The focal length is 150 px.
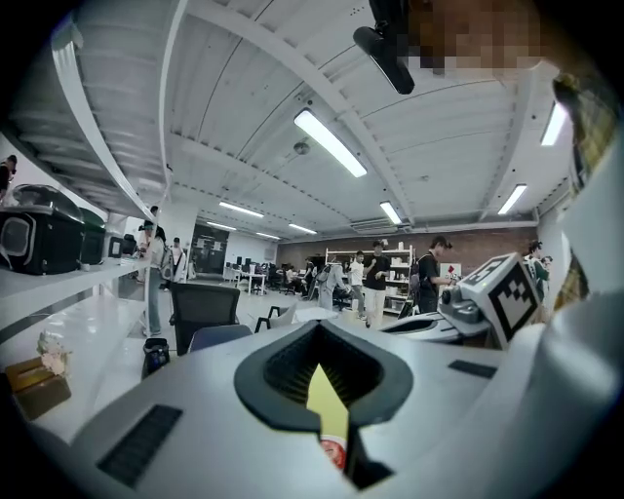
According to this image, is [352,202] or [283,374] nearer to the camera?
[283,374]

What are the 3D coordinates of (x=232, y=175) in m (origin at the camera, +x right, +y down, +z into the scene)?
(-1.737, -1.549, 2.756)

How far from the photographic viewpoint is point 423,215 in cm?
367.5

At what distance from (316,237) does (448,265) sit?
409.1 cm

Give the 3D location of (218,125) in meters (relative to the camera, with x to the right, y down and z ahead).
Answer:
(-1.331, -1.732, 1.501)

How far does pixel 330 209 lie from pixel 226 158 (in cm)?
281.5

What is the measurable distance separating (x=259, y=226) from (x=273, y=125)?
12.573 feet

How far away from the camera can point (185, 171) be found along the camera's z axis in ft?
8.060

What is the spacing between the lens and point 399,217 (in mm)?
3219

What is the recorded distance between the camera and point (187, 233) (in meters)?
4.242

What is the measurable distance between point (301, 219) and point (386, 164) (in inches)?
134.76

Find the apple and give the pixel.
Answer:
(333,454)

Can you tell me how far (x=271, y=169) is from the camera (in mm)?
2569

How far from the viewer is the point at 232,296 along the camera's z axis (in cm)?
98.0

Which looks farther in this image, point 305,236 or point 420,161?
point 305,236

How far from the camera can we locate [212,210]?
4.712 metres

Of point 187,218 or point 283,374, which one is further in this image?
point 187,218

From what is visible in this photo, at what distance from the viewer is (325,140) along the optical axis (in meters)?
1.416
